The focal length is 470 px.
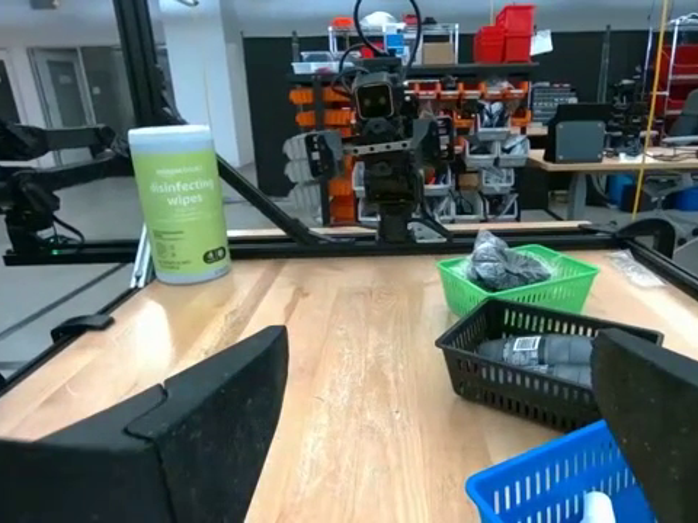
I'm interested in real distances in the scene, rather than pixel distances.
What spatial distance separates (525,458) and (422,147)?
0.394 metres

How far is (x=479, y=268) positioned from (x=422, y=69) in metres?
1.925

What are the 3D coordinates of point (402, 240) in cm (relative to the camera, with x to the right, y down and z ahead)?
(8.6, -3.3, 74.7)

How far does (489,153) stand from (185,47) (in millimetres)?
3632

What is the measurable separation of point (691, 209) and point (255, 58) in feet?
12.227

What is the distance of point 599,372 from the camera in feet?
0.310

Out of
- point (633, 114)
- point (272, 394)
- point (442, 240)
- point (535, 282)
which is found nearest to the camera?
point (272, 394)

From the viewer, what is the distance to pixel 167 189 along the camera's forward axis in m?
0.631

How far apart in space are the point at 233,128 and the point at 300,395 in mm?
4758

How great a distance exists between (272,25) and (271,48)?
697 millimetres

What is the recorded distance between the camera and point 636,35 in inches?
169.71

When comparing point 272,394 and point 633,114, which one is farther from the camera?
point 633,114

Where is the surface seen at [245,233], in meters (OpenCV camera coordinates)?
(-0.179, -0.049, 0.838)

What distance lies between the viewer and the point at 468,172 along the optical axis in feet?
7.801

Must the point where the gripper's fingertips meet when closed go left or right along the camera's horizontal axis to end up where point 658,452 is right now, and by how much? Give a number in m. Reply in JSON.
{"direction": "right", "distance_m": 0.033}

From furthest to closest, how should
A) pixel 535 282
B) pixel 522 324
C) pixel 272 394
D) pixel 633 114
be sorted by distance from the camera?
pixel 633 114 → pixel 535 282 → pixel 522 324 → pixel 272 394

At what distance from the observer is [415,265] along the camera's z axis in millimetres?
696

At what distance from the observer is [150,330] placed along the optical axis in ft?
1.797

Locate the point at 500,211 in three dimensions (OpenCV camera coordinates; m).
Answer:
(0.754, -0.248, 2.278)

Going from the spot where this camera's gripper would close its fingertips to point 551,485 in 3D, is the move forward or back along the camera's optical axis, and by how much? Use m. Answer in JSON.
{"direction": "forward", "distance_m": 0.141}

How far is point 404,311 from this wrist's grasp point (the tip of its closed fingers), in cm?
45.1

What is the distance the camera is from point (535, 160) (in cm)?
223.2

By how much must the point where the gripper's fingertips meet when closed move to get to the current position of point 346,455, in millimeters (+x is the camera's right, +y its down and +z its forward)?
(-21, 120, 230)

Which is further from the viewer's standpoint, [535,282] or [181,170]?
[181,170]

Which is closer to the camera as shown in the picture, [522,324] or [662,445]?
[662,445]

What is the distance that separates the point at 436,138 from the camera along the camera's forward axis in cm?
56.2

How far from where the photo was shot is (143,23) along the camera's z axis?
668mm
